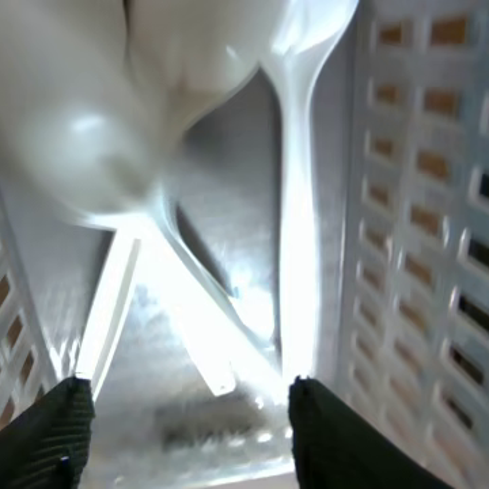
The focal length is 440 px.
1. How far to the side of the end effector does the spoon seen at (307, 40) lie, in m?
0.033 to the right
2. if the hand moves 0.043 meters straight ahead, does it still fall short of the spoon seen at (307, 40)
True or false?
true
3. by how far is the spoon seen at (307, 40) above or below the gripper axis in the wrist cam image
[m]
0.070 up
